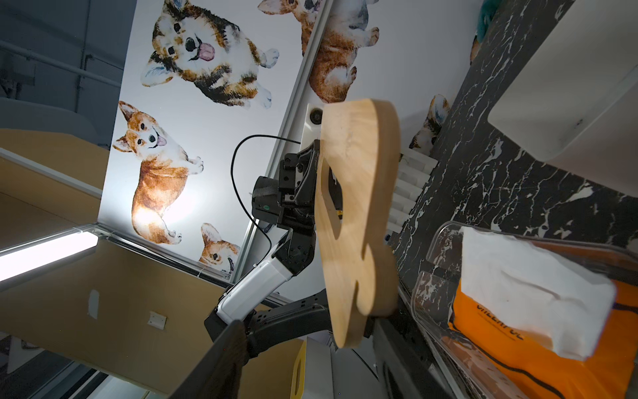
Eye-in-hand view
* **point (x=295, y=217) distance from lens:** 41cm
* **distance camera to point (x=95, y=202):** 99cm
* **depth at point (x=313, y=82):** 68cm
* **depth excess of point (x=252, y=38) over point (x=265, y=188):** 27cm
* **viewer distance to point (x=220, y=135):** 73cm
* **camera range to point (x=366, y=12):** 64cm
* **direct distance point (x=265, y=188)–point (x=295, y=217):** 7cm
